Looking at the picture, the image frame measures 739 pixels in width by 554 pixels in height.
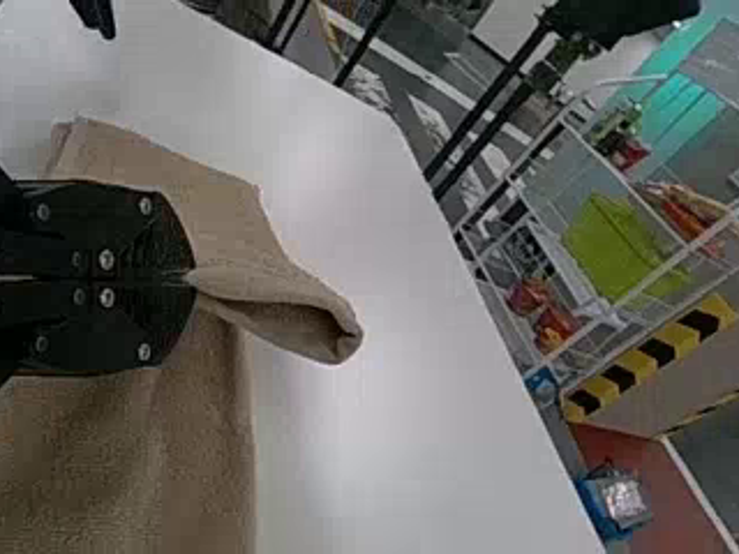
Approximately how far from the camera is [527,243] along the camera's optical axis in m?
2.378

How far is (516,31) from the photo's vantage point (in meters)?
9.619

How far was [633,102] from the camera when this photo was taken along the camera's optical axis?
171.7 cm

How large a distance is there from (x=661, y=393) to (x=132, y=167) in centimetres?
247.7

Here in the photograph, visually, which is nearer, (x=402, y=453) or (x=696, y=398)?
(x=402, y=453)

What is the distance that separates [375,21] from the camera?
193.3 cm

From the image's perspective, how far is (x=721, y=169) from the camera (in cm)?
202.1

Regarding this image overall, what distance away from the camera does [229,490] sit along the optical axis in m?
0.276

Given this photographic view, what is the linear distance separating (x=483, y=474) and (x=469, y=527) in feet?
0.191

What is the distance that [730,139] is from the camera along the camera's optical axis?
2.020 metres

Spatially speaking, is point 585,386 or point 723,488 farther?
point 723,488

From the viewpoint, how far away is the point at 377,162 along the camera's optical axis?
78.7 cm

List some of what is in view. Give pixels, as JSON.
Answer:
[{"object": "towel", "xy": [269, 303]}]

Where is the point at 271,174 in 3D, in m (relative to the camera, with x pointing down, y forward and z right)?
(-0.118, 0.572, -0.113)

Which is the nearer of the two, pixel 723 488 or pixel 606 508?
pixel 606 508

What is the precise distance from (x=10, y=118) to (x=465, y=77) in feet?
25.899

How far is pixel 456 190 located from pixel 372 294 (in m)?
3.218

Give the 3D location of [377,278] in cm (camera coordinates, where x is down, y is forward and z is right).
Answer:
(0.1, 55.2, 0.9)
